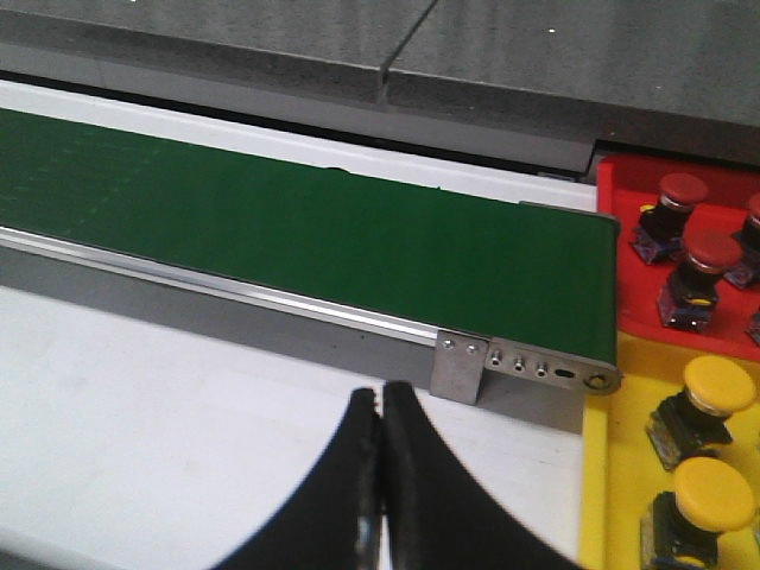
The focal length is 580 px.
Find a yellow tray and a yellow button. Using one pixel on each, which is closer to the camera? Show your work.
Yellow tray: at (624, 474), depth ≈ 37.4 cm
Yellow button: at (714, 495), depth ≈ 28.5 cm
Depths: 28.5 < 37.4
Answer: yellow button
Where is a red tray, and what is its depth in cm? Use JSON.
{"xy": [629, 177], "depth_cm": 59.4}
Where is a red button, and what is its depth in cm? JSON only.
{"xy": [684, 189], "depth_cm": 47.1}
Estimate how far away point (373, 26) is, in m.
0.674
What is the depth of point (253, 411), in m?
0.407
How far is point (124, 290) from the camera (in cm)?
49.4
